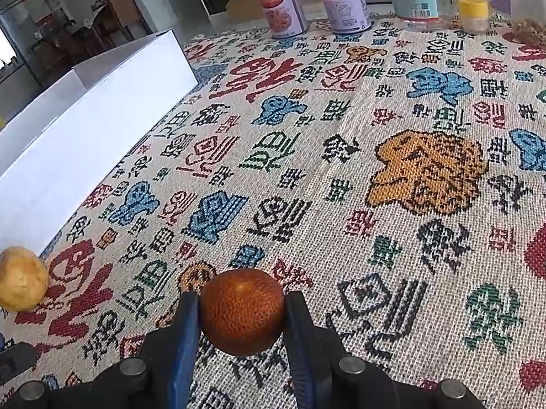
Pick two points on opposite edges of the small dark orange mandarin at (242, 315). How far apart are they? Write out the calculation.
Physical size: about 3.0 cm
Endpoints: (240, 269), (244, 355)
Size in pixels = sqrt((244 - 240)^2 + (355 - 269)^2) = 86 px
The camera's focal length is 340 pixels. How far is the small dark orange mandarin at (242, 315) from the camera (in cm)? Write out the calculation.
Distance from the camera = focal length * physical size / size in pixels = 340 * 3.0 / 86 = 11.9 cm
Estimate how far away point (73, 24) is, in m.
4.17
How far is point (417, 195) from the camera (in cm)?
20.7
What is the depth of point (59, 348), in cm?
23.4
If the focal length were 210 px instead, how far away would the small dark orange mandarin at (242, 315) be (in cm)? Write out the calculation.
Distance from the camera = focal length * physical size / size in pixels = 210 * 3.0 / 86 = 7.3 cm
